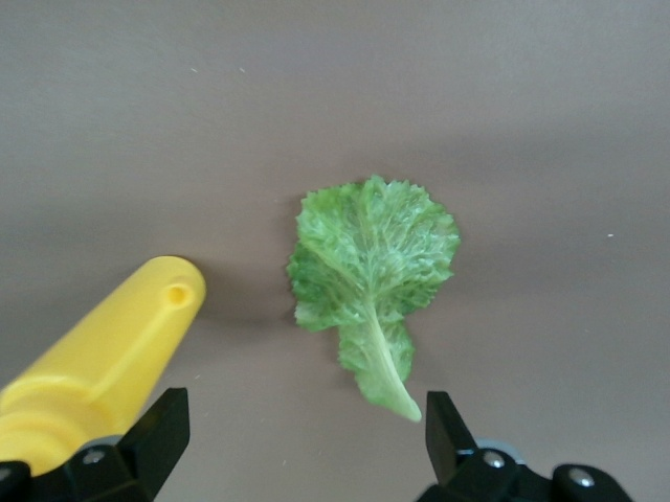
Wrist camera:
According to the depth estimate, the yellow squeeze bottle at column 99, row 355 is 0.168m from the camera.
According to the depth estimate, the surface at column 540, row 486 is 0.100m from the camera.
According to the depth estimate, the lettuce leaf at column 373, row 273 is 0.268m from the camera.
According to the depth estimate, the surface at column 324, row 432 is 0.336m from the camera.
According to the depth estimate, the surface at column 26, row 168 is 0.253m from the camera.
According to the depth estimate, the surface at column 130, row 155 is 0.254m from the camera.
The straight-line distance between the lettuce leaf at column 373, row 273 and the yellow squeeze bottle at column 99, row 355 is 0.161m.
